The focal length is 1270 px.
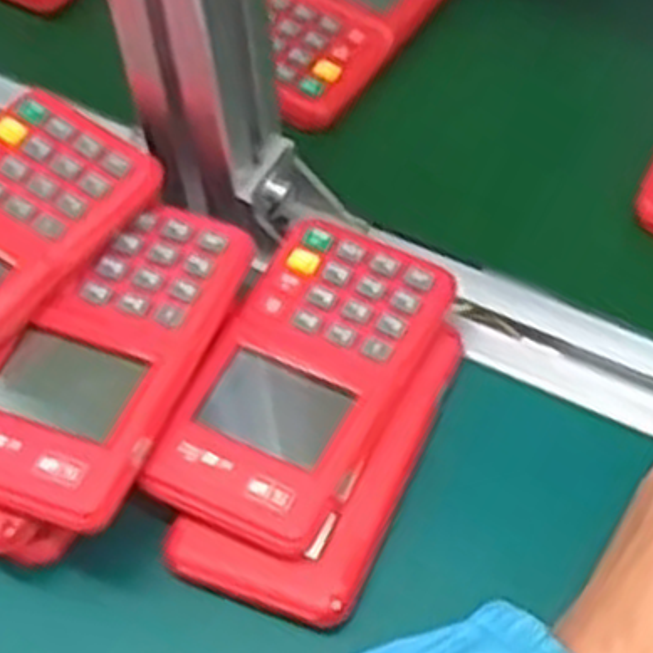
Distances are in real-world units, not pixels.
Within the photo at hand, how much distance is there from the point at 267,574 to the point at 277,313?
0.329ft

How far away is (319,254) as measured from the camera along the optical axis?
48.8 cm

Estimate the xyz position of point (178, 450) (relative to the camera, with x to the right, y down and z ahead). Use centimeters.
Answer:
(-5.1, 4.3, 44.1)

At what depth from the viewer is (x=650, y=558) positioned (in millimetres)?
380

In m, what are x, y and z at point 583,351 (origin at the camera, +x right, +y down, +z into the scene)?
(0.104, 0.010, 0.511)

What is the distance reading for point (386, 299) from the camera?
1.553ft

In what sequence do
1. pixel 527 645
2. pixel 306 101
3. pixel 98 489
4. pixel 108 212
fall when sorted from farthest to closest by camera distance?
1. pixel 306 101
2. pixel 108 212
3. pixel 98 489
4. pixel 527 645

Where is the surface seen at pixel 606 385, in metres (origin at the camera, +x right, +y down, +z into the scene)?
(0.112, 0.023, 0.501)

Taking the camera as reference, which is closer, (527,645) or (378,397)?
(527,645)

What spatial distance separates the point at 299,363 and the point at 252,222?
6.9cm

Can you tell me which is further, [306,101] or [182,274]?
[306,101]

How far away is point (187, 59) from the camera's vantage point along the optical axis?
45.1 cm

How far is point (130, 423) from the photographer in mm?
431

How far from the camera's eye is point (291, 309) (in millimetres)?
474

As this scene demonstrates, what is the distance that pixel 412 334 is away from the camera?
1.533 ft

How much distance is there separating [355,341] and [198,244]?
67mm

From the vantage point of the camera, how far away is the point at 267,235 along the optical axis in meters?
0.51

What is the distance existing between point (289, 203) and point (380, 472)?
5.26 inches

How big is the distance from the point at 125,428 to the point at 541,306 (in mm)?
185

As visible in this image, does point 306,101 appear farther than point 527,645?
Yes

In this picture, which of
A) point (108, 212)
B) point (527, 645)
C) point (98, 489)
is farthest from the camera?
point (108, 212)

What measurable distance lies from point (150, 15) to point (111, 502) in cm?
16.4

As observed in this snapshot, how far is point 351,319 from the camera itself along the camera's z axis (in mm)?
470
